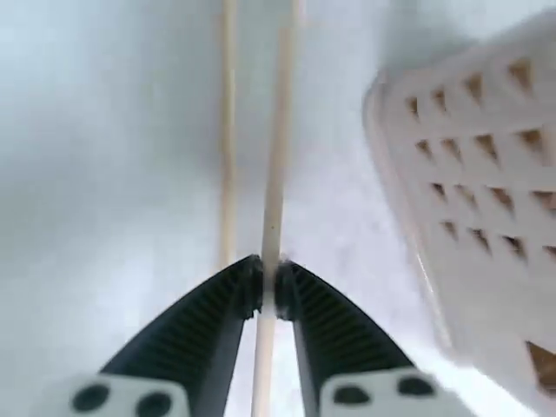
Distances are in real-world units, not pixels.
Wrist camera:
From pixel 196,364, how far is pixel 249,81? Answer: Roughly 12 cm
How far off is pixel 249,81 from whoever took this picture? Answer: Roughly 17 cm
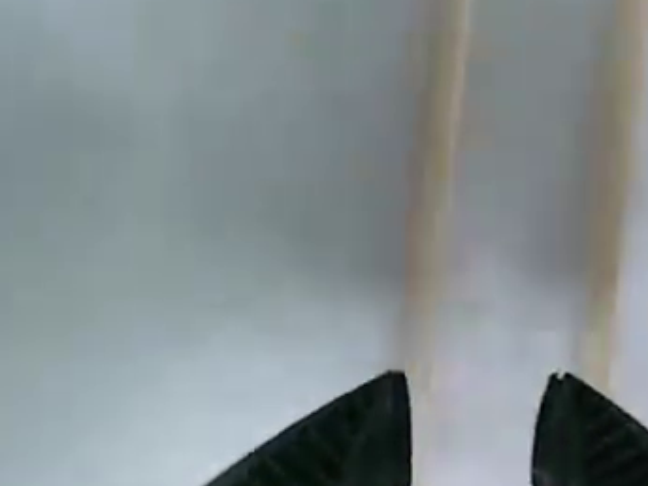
From pixel 0,345, how far is pixel 83,61? Answer: Roughly 5 cm
How far off is pixel 83,61 from whoever took this picture? Answer: Roughly 15 cm
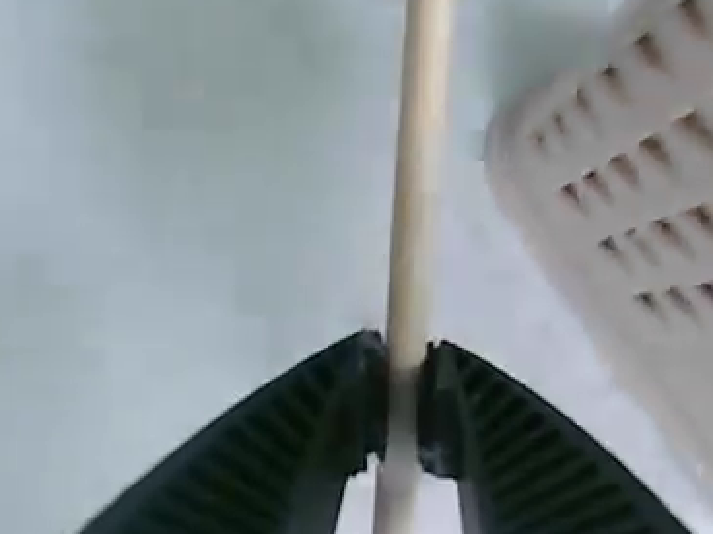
From pixel 33,166, how far is pixel 521,467? Answer: Roughly 17 cm
How far off is pixel 33,166 from whoever took this picture? Answer: Roughly 23 cm
